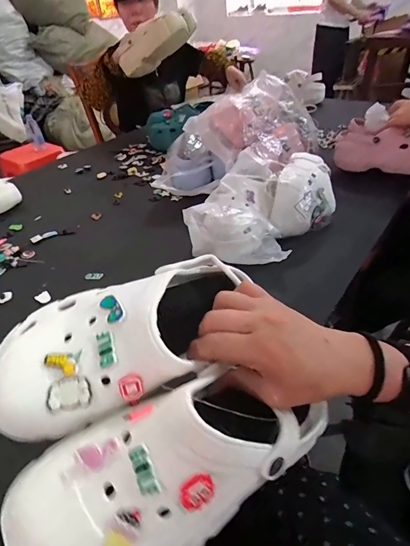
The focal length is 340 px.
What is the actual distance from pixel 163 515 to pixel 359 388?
0.555ft

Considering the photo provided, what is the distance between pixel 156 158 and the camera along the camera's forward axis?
1.05 metres

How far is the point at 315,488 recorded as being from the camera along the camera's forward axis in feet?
1.59

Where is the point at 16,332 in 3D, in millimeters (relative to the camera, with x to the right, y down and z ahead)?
(-157, 50, 286)

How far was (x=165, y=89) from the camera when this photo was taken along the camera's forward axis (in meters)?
1.46

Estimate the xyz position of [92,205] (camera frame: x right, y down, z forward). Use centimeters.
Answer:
(-28.2, -16.9, 85.5)

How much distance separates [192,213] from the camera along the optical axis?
544 mm

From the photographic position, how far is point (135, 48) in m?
1.08

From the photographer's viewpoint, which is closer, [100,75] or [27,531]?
[27,531]

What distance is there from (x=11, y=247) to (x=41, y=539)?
24.18 inches

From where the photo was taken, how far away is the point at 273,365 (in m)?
0.25

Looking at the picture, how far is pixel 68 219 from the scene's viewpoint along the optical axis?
817mm

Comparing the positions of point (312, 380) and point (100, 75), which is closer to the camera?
point (312, 380)

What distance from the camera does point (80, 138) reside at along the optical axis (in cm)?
259.0

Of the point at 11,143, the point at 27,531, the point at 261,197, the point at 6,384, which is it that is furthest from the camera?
the point at 11,143

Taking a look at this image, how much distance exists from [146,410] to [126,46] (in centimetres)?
119.9

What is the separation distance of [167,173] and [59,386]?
0.69 metres

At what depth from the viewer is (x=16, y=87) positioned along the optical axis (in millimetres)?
2022

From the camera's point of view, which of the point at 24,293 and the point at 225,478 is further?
the point at 24,293

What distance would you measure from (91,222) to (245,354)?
0.65m

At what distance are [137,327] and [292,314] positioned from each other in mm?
129

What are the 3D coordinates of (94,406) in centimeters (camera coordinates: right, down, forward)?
(-8.2, 9.9, 25.3)

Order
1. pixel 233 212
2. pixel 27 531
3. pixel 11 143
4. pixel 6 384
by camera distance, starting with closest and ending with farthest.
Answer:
pixel 27 531 < pixel 6 384 < pixel 233 212 < pixel 11 143
